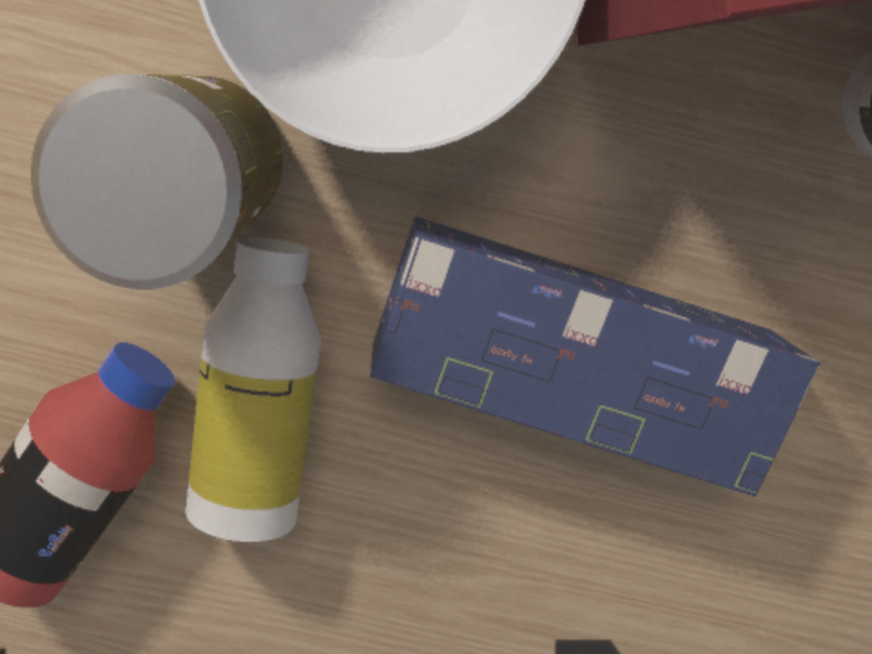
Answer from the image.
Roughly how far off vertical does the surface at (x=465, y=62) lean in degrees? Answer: 44
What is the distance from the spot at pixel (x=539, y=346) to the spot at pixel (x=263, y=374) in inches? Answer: 4.3
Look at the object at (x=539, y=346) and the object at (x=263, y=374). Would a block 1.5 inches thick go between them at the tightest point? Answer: nope
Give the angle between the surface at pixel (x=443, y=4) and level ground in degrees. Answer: 0
